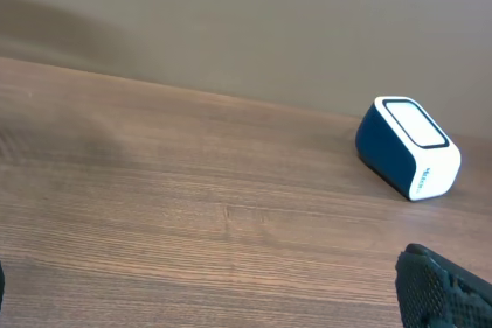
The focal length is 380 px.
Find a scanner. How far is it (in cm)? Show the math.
Pixel: (408, 147)
Endpoints: (367, 113), (451, 184)
Span in the image = sqrt((451 - 367)^2 + (184 - 113)^2) = 110 px
Real span: about 13.5 cm
Distance from the camera = focal length * real span / span in the image = 380 * 13.5 / 110 = 46.6 cm
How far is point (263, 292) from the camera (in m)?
0.306
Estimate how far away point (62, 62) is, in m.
0.608
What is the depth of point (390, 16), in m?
0.578
